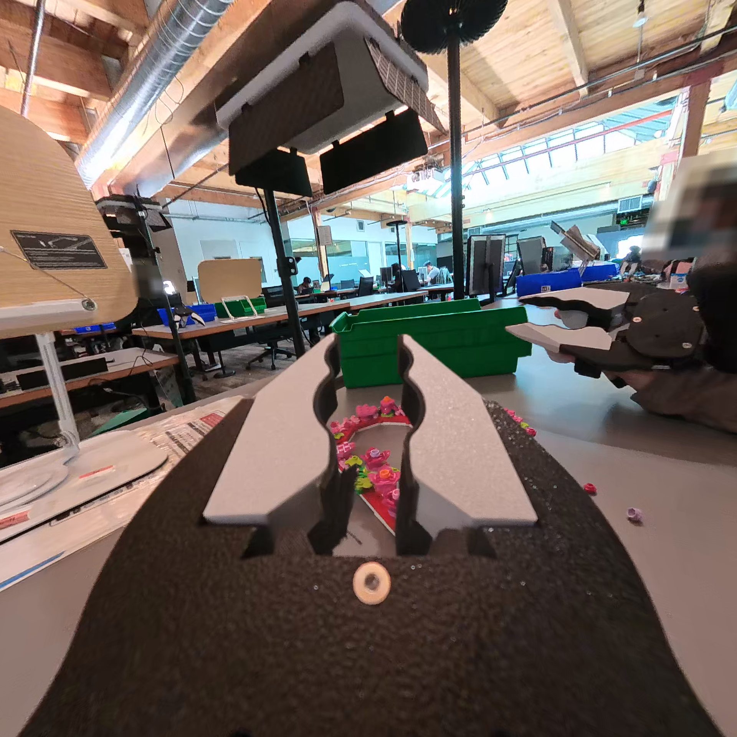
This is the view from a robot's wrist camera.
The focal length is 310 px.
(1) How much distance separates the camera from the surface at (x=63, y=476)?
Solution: 30.4 centimetres
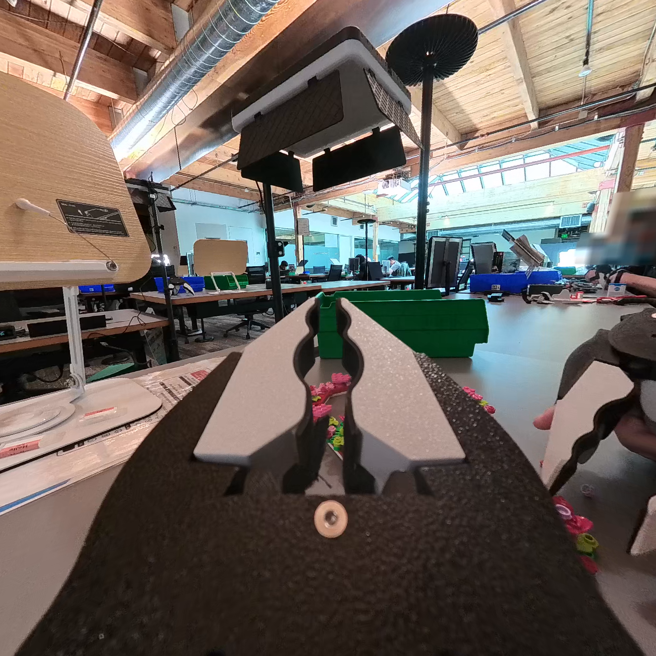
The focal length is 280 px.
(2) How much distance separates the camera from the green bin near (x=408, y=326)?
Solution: 45.9 centimetres
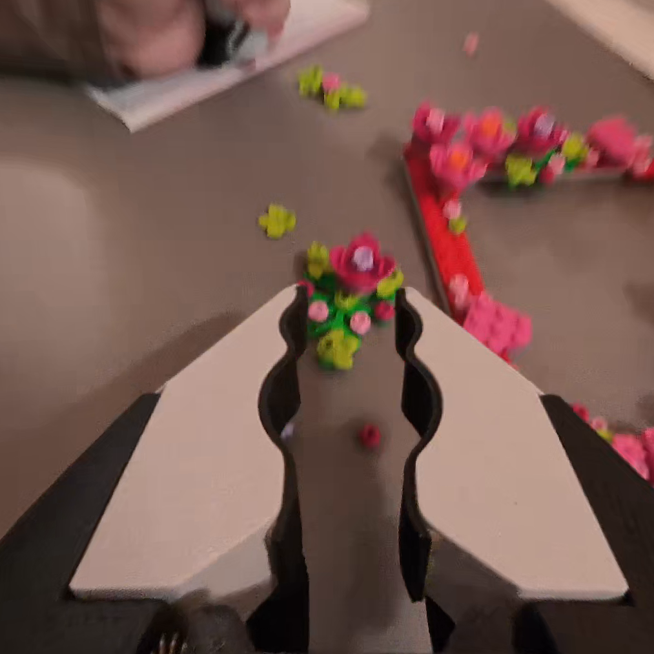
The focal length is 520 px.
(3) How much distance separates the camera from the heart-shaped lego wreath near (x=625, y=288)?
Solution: 21.8 centimetres
